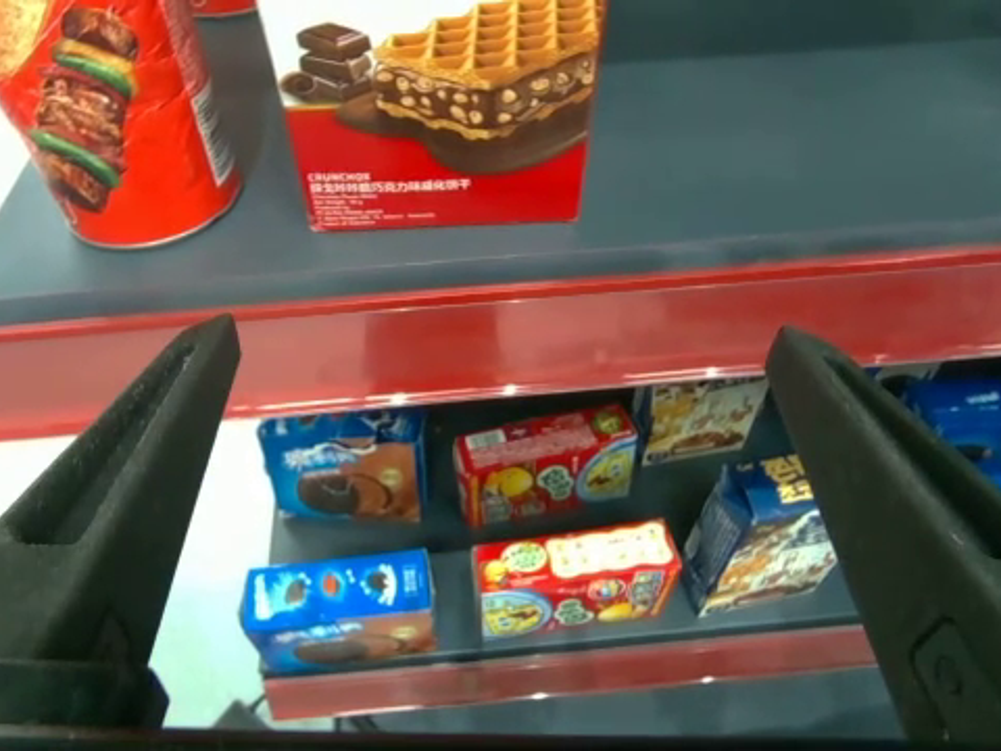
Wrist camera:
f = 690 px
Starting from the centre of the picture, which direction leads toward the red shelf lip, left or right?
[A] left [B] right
B
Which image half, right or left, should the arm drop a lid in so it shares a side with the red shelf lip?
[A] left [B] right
B
